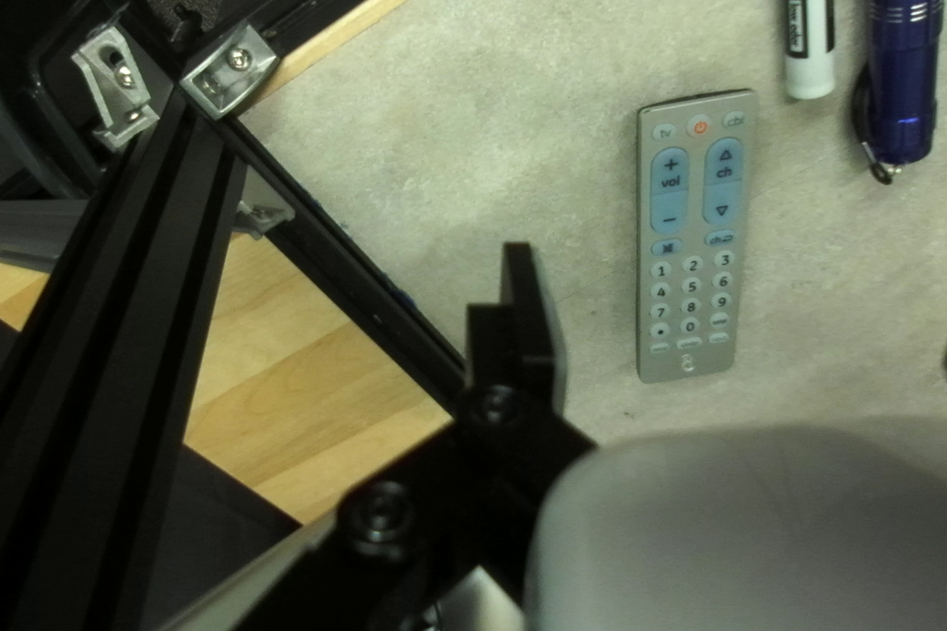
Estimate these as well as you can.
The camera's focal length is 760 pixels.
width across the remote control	5 cm
